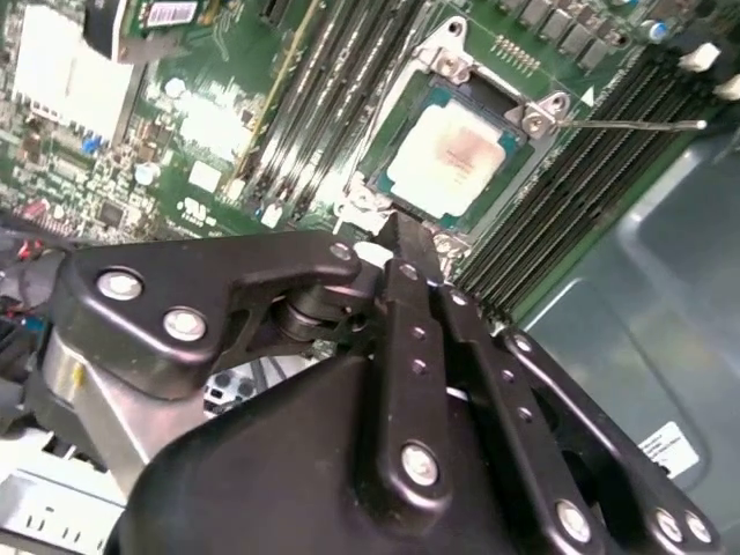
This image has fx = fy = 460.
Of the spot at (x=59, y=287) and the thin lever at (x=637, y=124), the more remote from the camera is the thin lever at (x=637, y=124).
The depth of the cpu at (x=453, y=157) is 20.7 cm.
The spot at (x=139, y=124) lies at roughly 21.3 cm from the camera.
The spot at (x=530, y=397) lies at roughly 9.2 cm from the camera.
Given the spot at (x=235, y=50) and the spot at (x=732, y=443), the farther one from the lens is the spot at (x=235, y=50).
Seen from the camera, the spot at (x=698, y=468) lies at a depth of 14.2 cm.
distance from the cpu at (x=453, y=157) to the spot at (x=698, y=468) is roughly 14.6 cm
